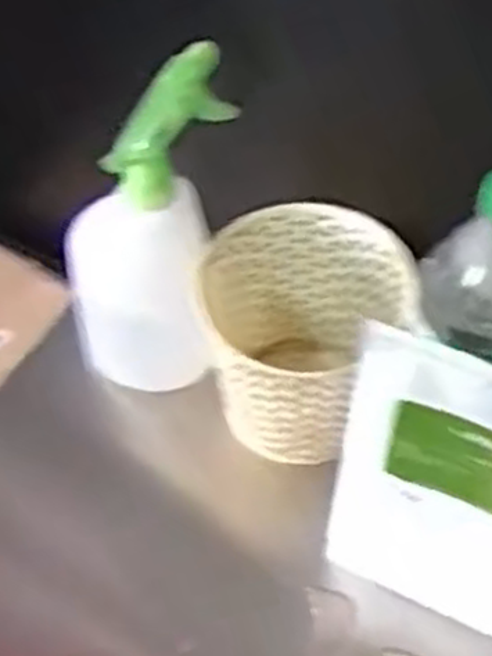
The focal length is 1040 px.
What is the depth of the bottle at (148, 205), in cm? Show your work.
Endpoints: (196, 42), (156, 393)
Physical size ≈ 23.5 cm
Size in pixels = sqrt((196 - 156)^2 + (393 - 42)^2) = 353 px
Distance = focal length * physical size / size in pixels = 1040 * 23.5 / 353 = 69.2 cm
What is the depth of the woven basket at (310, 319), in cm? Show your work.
Endpoints: (310, 201), (310, 467)
Physical size ≈ 18.6 cm
Size in pixels = 467 - 201 = 266 px
Distance = focal length * physical size / size in pixels = 1040 * 18.6 / 266 = 72.7 cm
